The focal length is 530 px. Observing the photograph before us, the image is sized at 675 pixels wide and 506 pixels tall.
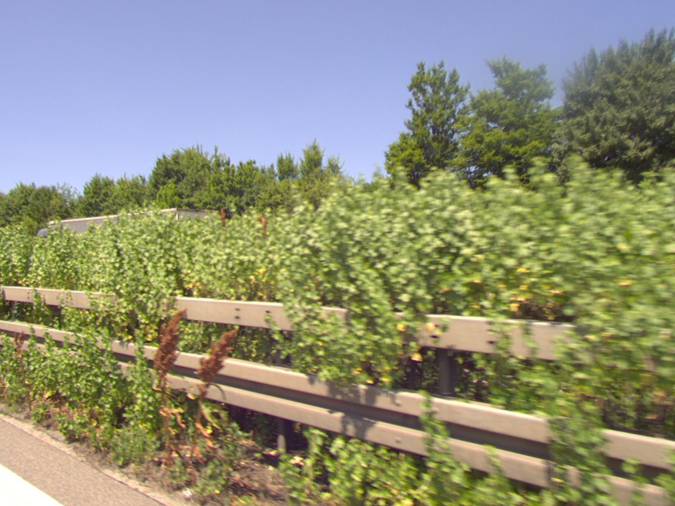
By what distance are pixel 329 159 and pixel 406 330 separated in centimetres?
3608

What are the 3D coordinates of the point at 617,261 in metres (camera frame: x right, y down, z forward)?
(1.10, 0.03, 2.16)

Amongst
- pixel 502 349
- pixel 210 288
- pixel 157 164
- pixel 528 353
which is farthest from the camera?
pixel 157 164

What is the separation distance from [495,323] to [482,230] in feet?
1.69

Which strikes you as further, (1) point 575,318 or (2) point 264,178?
(2) point 264,178

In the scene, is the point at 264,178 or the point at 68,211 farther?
the point at 68,211

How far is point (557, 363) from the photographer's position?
240cm

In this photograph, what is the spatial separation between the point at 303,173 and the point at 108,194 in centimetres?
2588

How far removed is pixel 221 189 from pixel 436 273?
39024 mm

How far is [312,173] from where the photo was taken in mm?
37262

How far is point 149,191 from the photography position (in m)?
48.9

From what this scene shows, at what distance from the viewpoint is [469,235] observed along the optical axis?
3.00 meters

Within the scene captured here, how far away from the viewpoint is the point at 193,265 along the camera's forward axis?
4.51 meters

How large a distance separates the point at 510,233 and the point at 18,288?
6260 mm

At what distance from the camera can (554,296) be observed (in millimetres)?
2633

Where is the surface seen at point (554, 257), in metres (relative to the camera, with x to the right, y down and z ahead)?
(1.07, 0.02, 2.69)

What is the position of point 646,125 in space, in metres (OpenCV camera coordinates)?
(13.04, -5.25, 23.27)

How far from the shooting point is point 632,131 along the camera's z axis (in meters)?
23.3

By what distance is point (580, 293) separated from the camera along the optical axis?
2477mm

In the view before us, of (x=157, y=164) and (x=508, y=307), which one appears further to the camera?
(x=157, y=164)

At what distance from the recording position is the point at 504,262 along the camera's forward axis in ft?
9.30

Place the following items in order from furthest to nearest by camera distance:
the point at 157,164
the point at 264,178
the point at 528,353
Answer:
the point at 157,164
the point at 264,178
the point at 528,353

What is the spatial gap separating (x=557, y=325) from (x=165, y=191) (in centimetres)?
4652
